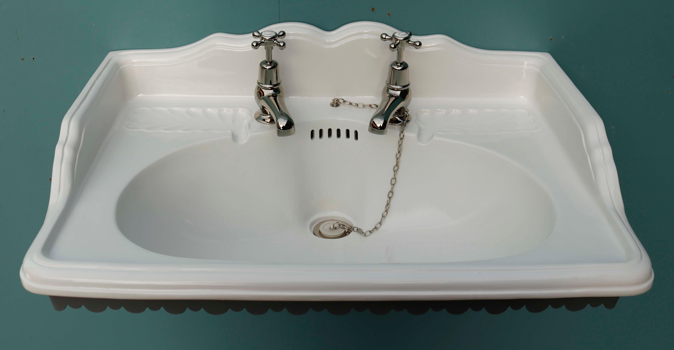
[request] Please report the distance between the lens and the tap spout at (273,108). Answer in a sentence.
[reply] As far as I can tell, the tap spout at (273,108) is 0.573m from the camera.
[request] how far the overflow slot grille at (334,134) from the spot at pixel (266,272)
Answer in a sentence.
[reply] A string stretched from the overflow slot grille at (334,134) to the spot at pixel (266,272) would measure 0.240m.
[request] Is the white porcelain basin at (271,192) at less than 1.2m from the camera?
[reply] yes
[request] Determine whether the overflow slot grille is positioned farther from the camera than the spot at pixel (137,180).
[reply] yes
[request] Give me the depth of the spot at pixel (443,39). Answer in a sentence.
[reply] Relative to the camera, the spot at pixel (443,39) sits at a depth of 0.608m.
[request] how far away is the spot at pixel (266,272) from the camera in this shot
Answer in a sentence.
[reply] The spot at pixel (266,272) appears at a camera distance of 0.408m.
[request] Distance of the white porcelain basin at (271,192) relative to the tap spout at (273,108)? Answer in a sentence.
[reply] The segment joining the tap spout at (273,108) and the white porcelain basin at (271,192) has a length of 0.092m.
